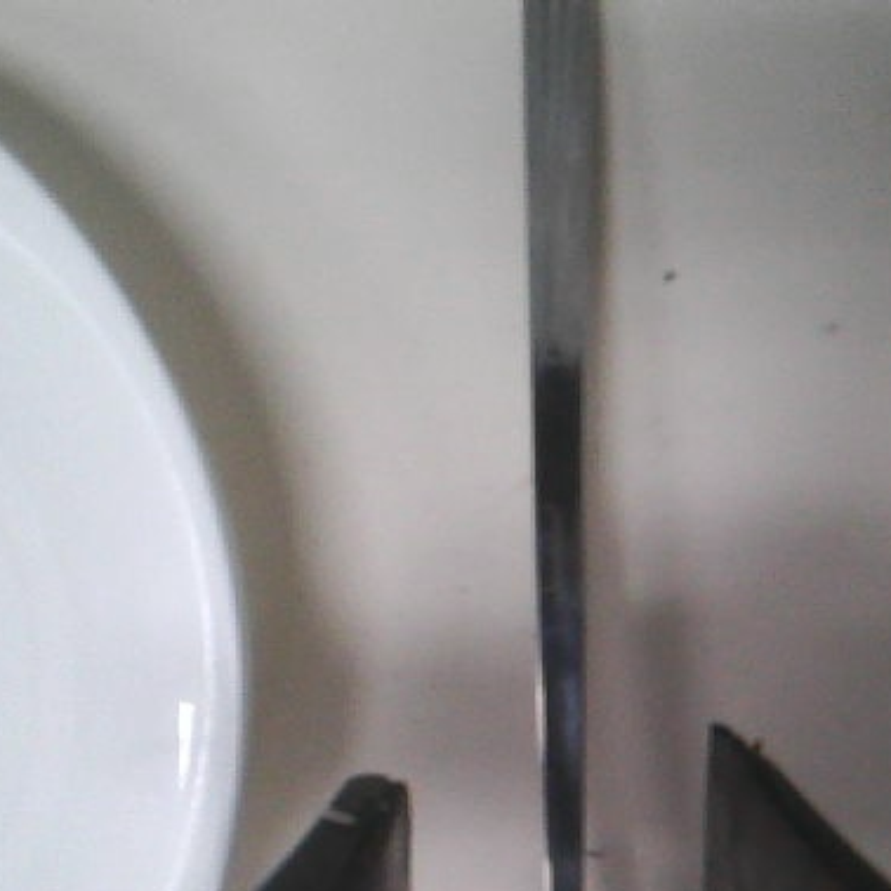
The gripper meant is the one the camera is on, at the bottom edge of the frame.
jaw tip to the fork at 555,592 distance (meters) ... 0.047
